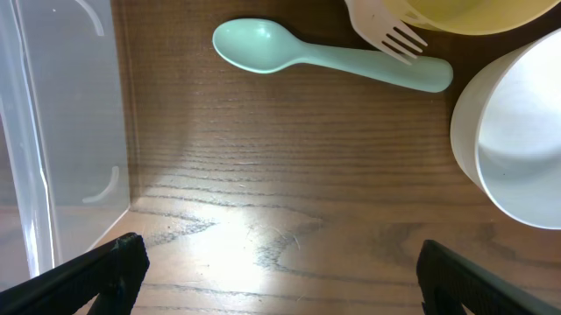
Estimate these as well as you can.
### distance camera the spot at pixel x=514, y=149
I need it in cm.
Estimated at 20.6 centimeters.

### Which is farther away in this picture, the spot at pixel x=476, y=140 or the spot at pixel x=294, y=245?
The spot at pixel x=294, y=245, by depth.

### From where this photo was taken, how far away is the spot at pixel x=74, y=97 (cm)?
It's 19.6 centimeters away.

### What's the z-distance of the spot at pixel x=82, y=220 from the camera (cm)?
Depth: 21.8 centimeters.

### Compute the norm of the vector from the spot at pixel x=74, y=97 to the spot at pixel x=273, y=237. I need it in cm.
Somewhere around 17.5 centimeters.

### How far from the camera would you say the spot at pixel x=273, y=237 is (cm)?
22.4 centimeters from the camera.

